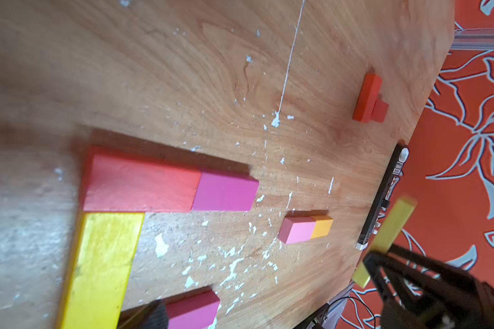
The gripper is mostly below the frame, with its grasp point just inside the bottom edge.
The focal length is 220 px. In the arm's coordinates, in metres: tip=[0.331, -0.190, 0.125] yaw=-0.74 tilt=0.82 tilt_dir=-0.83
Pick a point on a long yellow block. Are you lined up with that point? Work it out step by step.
Long yellow block: pixel (107, 233)
Where the gripper would land if it went straight down: (175, 217)
Offset right in the image ≈ -0.037 m
Offset up in the image ≈ 0.009 m (measured in the arm's xy plane; from this camera angle, the point appears below the landing spot)
Image right, in the arm's axes = (cos(yaw), sin(yaw)) = (cos(-0.74), sin(-0.74)) = (0.738, -0.674)
Image up, in the arm's axes = (-sin(yaw), cos(yaw)) = (0.674, 0.738)
Move = offset right × image right + offset up × image up = -0.037 × (0.738, -0.674) + 0.009 × (0.674, 0.738) = (-0.021, 0.032) m
Target = tip + move = (0.331, -0.190) + (-0.021, 0.032) = (0.310, -0.158) m
Distance to move = √((-0.021)² + 0.032²) = 0.038 m
Lined up (within 0.02 m)? 0.038 ≥ 0.02, so no
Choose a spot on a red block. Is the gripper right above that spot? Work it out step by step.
Red block: pixel (128, 182)
Where the gripper would land if it went straight down: (175, 217)
Offset right in the image ≈ -0.019 m
Offset up in the image ≈ 0.033 m
Image right, in the arm's axes = (cos(yaw), sin(yaw)) = (cos(-0.74), sin(-0.74)) = (0.738, -0.674)
Image up, in the arm's axes = (-sin(yaw), cos(yaw)) = (0.674, 0.738)
Move = offset right × image right + offset up × image up = -0.019 × (0.738, -0.674) + 0.033 × (0.674, 0.738) = (0.008, 0.037) m
Target = tip + move = (0.331, -0.190) + (0.008, 0.037) = (0.339, -0.153) m
Distance to move = √(0.008² + 0.037²) = 0.038 m
Lined up (within 0.02 m)? 0.038 ≥ 0.02, so no
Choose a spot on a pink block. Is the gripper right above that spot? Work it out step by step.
Pink block: pixel (298, 227)
Where the gripper would land if it went straight down: (175, 217)
Offset right in the image ≈ 0.140 m
Offset up in the image ≈ -0.094 m
Image right, in the arm's axes = (cos(yaw), sin(yaw)) = (cos(-0.74), sin(-0.74)) = (0.738, -0.674)
Image up, in the arm's axes = (-sin(yaw), cos(yaw)) = (0.674, 0.738)
Move = offset right × image right + offset up × image up = 0.140 × (0.738, -0.674) + (-0.094) × (0.674, 0.738) = (0.040, -0.164) m
Target = tip + move = (0.331, -0.190) + (0.040, -0.164) = (0.371, -0.354) m
Distance to move = √(0.040² + (-0.164)²) = 0.169 m
Lined up (within 0.02 m)? 0.169 ≥ 0.02, so no
